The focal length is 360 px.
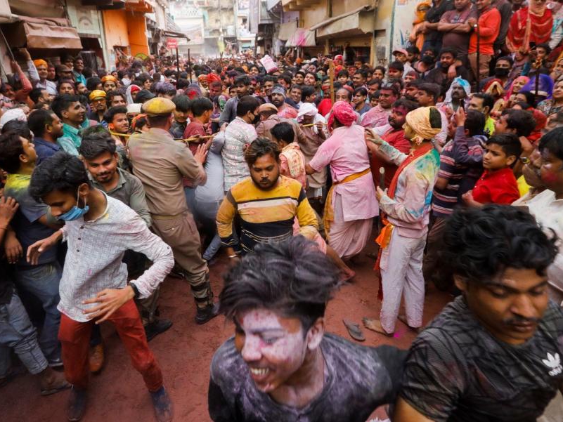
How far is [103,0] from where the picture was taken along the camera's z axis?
11989mm

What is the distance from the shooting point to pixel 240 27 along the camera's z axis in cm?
6248

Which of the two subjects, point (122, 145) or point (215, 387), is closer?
point (215, 387)

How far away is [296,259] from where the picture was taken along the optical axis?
1189 mm

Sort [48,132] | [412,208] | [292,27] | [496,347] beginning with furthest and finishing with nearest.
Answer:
[292,27] → [48,132] → [412,208] → [496,347]

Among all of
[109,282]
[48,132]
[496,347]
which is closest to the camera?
[496,347]

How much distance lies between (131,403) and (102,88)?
6411 mm

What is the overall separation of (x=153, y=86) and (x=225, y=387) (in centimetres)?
664

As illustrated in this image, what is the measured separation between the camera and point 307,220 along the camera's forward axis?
308 cm

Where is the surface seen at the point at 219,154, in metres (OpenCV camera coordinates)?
(-0.74, -0.68, 4.34)

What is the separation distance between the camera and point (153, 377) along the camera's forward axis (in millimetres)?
2707

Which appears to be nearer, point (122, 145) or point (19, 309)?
point (19, 309)

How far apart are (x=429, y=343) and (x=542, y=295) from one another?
406 millimetres

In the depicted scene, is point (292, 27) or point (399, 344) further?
point (292, 27)

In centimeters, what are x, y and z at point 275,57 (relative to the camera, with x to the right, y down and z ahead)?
(-48, -1159, 2753)

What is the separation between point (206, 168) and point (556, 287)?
3417 millimetres

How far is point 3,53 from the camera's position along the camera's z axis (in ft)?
26.0

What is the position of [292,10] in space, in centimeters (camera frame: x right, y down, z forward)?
(73, -1308, 2370)

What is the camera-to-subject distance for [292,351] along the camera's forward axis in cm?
113

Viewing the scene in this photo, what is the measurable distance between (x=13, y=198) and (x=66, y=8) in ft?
39.0

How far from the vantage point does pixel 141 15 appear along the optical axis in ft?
66.1

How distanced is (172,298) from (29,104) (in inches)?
204

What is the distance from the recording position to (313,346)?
1.19 metres
